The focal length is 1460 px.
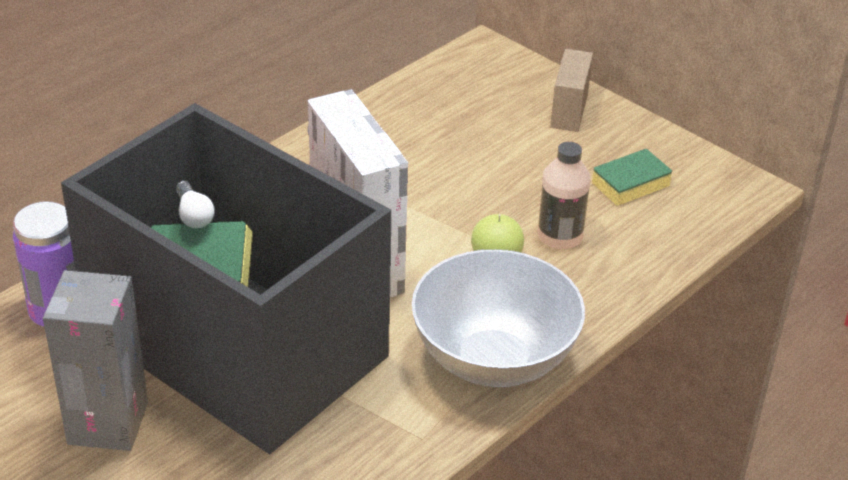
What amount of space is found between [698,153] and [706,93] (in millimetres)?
83

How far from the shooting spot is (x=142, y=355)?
5.458 feet

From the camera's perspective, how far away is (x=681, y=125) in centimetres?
207.1

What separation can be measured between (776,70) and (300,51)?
2128mm

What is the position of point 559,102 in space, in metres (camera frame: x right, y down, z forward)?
(0.188, -0.191, 2.032)

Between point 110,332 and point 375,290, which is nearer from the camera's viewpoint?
point 110,332

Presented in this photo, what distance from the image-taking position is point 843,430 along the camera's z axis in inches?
113.52

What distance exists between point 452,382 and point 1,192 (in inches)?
78.68

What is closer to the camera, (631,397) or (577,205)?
(577,205)

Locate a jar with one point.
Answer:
(42, 253)

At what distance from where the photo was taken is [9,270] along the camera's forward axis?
10.417 ft

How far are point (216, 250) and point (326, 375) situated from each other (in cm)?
18.9

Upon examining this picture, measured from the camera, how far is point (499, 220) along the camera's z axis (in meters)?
1.801

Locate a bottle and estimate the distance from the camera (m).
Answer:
(564, 198), 1.810 m

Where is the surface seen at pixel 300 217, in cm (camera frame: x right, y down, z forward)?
(-14.0, -2.6, 166.1)

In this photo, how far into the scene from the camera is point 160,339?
1.616 m

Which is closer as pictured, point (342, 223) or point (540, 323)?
point (342, 223)

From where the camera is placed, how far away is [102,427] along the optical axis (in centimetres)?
156.4

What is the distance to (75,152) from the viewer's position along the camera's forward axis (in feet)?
11.495
